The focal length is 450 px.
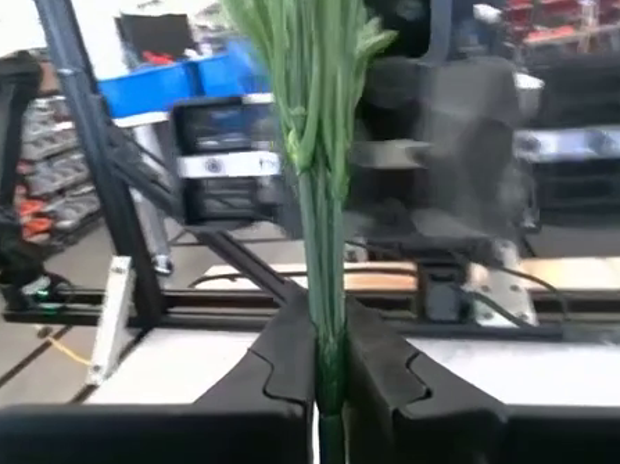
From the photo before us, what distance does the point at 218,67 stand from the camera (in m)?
2.160

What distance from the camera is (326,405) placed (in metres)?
0.084

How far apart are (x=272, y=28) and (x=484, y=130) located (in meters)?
0.082

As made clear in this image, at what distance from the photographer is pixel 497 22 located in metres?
0.172

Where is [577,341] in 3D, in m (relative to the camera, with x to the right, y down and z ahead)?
(0.253, 0.104, 0.438)

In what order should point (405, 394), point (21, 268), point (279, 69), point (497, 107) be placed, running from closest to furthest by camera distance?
point (405, 394)
point (279, 69)
point (497, 107)
point (21, 268)

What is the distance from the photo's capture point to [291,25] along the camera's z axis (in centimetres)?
8.2

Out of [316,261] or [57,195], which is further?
[57,195]

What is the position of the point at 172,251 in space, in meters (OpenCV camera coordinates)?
(-0.921, 0.131, 2.934)

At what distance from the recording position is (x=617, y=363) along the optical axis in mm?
407

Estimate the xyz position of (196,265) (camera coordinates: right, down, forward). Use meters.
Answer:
(-0.691, 0.202, 2.664)

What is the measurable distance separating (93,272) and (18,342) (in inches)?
25.38

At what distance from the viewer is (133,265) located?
0.543 m

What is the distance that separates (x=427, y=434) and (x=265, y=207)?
0.143 meters

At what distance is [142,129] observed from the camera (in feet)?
7.732

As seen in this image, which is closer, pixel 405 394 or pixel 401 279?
pixel 405 394

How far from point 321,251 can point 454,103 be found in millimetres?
83

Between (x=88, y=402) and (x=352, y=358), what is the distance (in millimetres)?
484

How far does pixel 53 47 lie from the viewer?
0.453 meters

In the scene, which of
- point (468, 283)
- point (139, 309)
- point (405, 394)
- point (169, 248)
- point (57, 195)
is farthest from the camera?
point (57, 195)

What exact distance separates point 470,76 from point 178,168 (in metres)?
0.110

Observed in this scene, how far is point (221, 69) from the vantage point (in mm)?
2166

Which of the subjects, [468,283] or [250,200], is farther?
[468,283]
